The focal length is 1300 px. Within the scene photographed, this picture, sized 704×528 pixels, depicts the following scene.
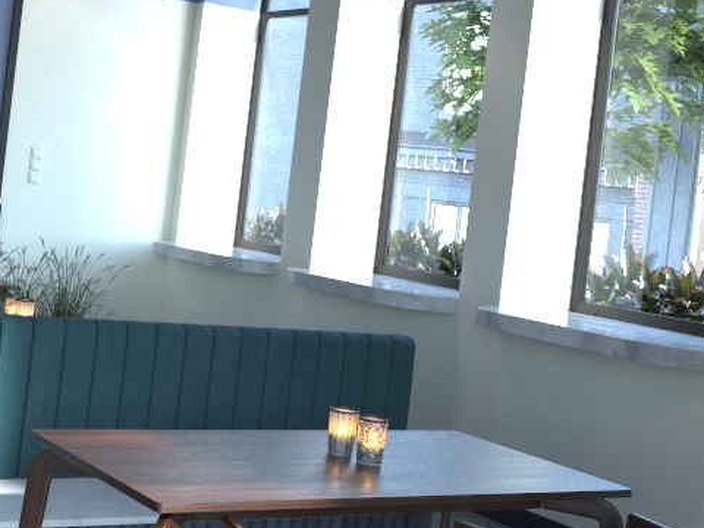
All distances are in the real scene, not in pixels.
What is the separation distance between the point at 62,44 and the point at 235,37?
4.25 feet

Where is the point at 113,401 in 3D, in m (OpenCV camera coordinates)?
(-0.77, 0.44, 4.17)

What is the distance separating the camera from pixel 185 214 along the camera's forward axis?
9014 mm

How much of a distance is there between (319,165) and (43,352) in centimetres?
388

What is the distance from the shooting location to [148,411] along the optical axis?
14.0ft

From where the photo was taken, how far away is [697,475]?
5515 millimetres

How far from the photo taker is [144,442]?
333cm

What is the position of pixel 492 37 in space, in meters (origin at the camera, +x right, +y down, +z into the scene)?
(0.70, -1.14, 6.60)

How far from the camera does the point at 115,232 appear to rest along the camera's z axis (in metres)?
8.82

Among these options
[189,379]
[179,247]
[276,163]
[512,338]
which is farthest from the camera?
[276,163]

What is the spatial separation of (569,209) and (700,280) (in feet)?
2.59

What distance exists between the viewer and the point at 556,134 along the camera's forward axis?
656cm

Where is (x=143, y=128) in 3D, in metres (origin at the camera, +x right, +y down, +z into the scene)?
(-1.44, -0.93, 8.85)

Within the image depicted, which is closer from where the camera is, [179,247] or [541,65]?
[541,65]

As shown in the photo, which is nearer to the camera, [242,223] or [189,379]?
[189,379]

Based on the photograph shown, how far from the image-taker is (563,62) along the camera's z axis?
6.55 meters

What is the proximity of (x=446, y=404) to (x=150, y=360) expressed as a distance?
9.01 ft

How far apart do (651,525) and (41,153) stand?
5877 millimetres

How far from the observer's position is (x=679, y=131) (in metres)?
6.29

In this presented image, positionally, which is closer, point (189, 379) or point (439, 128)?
point (189, 379)

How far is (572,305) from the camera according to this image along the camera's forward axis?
22.1 ft

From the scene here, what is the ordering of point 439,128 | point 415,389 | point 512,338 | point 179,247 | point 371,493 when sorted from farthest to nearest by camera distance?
point 179,247 > point 439,128 > point 415,389 > point 512,338 > point 371,493

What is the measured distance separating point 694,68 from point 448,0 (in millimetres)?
1814
